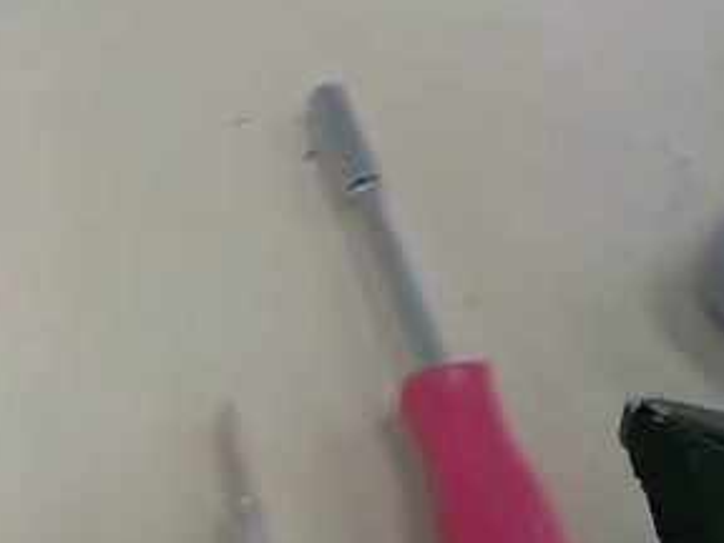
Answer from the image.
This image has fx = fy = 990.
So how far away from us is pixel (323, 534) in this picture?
0.200 m
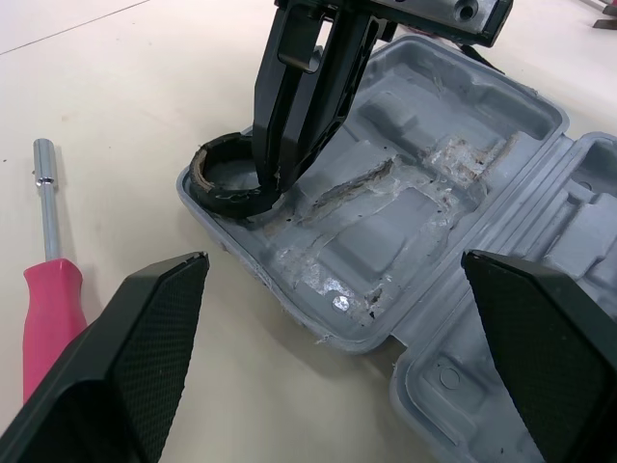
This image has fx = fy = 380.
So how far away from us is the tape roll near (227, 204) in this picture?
0.170 m
